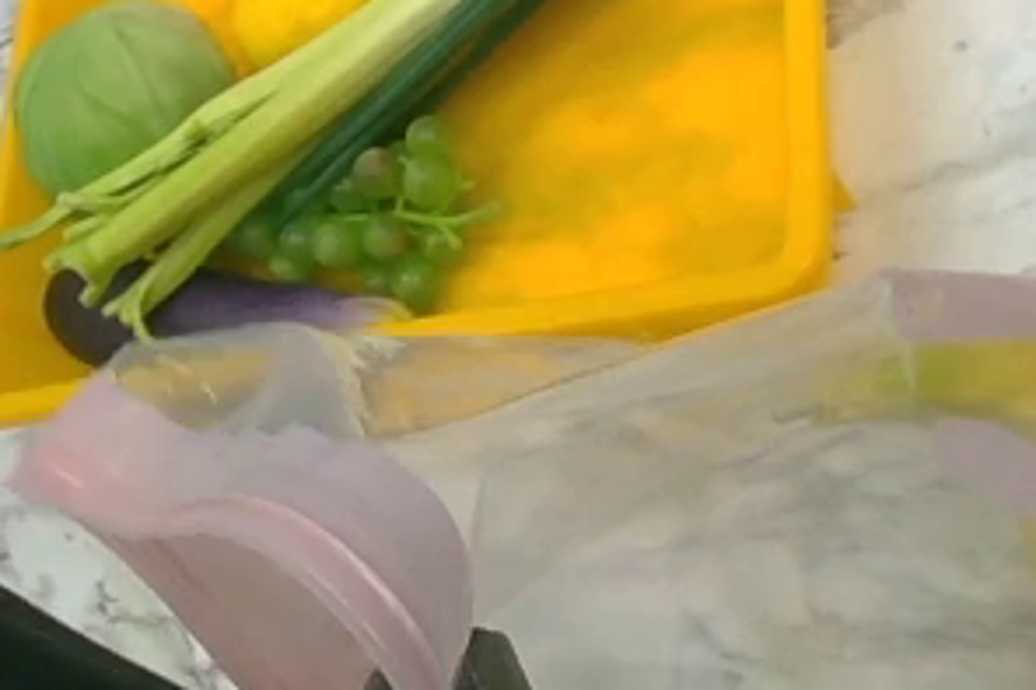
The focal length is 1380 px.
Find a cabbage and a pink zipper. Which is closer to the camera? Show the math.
Cabbage: pixel (124, 96), depth: about 54.8 cm
Pink zipper: pixel (278, 530), depth: about 14.0 cm
Comparison: 14.0 < 54.8
Answer: pink zipper
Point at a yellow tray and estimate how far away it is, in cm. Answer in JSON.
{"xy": [680, 162], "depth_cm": 50.5}
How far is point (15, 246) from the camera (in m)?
0.564
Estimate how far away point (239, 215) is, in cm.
53.8
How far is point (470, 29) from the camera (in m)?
0.508
